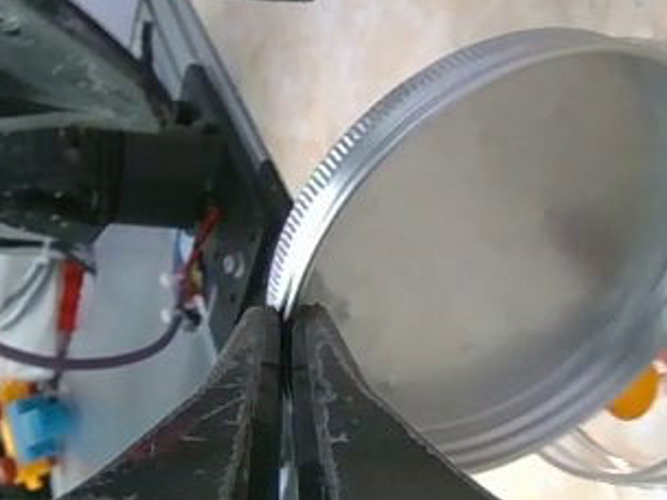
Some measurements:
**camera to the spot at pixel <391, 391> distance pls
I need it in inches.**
The depth is 6.2 in.

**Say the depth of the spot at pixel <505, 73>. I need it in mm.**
Around 131 mm.

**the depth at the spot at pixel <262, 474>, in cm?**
Depth: 9.2 cm.

